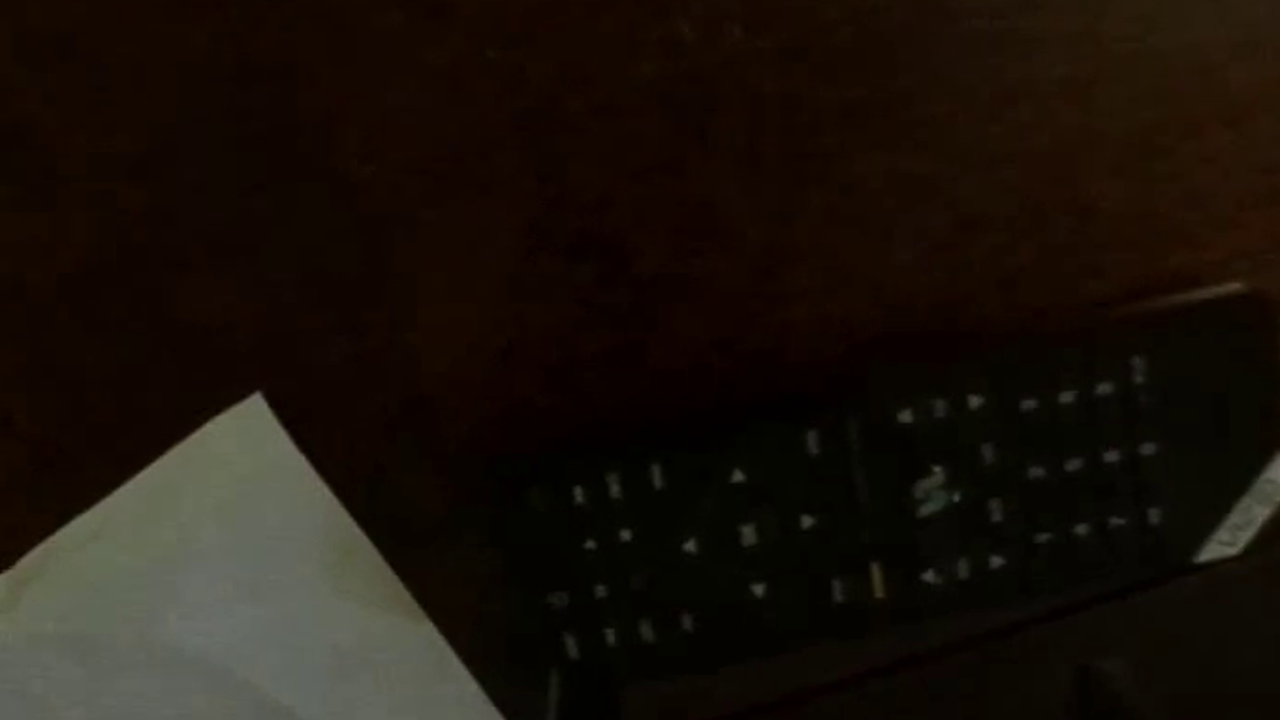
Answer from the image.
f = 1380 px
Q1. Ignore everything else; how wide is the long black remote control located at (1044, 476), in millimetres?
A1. approximately 50 mm

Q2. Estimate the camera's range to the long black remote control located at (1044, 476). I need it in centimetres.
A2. approximately 27.7 cm

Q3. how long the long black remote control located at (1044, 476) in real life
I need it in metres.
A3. approximately 0.154 m

